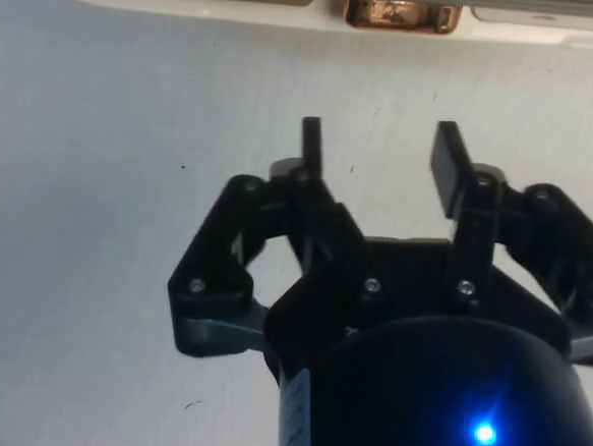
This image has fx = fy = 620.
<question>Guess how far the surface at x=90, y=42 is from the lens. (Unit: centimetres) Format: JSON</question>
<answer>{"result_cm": 38.0}</answer>
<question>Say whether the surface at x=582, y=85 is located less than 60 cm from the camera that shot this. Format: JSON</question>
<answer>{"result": true}</answer>
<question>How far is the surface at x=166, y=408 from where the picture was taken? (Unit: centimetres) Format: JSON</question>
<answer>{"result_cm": 52.2}</answer>
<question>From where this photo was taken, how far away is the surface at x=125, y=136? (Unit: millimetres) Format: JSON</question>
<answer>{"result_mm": 408}</answer>
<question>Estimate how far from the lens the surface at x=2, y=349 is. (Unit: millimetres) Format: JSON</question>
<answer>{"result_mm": 481}</answer>
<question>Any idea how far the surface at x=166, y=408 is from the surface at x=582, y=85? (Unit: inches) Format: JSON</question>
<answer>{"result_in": 15.8}</answer>
